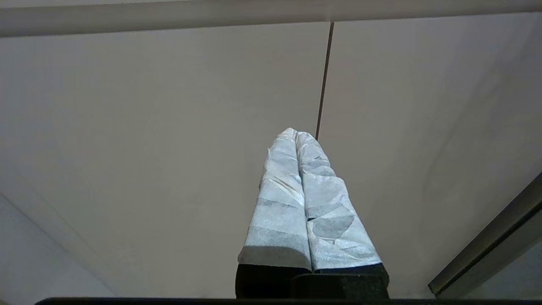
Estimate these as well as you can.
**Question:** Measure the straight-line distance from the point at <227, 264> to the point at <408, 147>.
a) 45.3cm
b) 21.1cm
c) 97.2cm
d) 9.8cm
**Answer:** a) 45.3cm

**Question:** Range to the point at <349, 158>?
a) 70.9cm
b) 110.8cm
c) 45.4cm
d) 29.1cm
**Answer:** c) 45.4cm

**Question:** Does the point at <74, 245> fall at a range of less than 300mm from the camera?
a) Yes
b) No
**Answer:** b) No

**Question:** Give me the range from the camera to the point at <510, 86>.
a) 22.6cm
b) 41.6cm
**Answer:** b) 41.6cm

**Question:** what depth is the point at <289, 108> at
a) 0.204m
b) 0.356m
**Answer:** b) 0.356m

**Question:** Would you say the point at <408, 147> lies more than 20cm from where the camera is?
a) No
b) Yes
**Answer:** b) Yes

